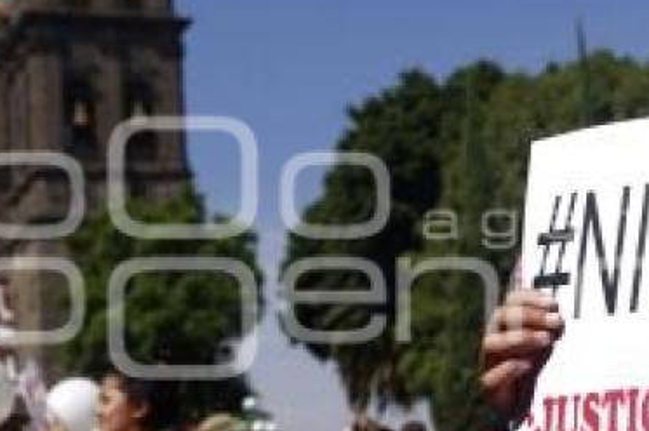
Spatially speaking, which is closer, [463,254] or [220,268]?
[463,254]

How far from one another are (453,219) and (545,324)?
61.8m

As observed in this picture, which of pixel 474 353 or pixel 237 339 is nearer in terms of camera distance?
pixel 474 353

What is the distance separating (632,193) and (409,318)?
208 feet

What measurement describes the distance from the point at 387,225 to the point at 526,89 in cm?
971

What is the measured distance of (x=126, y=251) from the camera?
79.6 metres

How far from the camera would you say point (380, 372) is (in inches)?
2947

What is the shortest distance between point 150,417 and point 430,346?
60574 millimetres

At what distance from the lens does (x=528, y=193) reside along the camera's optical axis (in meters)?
2.65

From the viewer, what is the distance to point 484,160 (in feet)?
210

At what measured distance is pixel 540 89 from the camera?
64.5 metres

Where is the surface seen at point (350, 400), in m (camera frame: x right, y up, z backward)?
(0.90, -6.43, -76.71)

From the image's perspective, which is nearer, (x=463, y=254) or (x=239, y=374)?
(x=463, y=254)

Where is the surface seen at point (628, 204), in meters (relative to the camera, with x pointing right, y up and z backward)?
(0.36, 0.01, -2.60)

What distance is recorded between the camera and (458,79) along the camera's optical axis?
74.0 metres

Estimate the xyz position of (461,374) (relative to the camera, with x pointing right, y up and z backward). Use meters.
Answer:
(3.97, -4.61, -63.76)

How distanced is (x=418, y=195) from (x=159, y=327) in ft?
32.1

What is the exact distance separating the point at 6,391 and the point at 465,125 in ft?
188

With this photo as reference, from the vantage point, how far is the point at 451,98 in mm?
74064

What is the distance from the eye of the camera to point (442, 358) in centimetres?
6580

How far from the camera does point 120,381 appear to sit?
7325 mm
